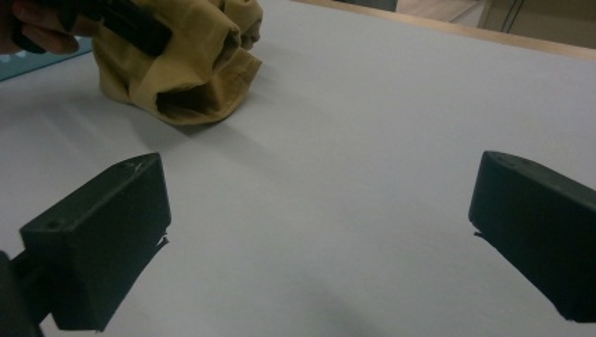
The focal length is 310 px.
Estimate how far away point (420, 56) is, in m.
0.341
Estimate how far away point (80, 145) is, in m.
0.244
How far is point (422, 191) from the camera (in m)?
0.193
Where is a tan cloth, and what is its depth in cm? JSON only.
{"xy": [187, 84], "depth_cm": 22.6}
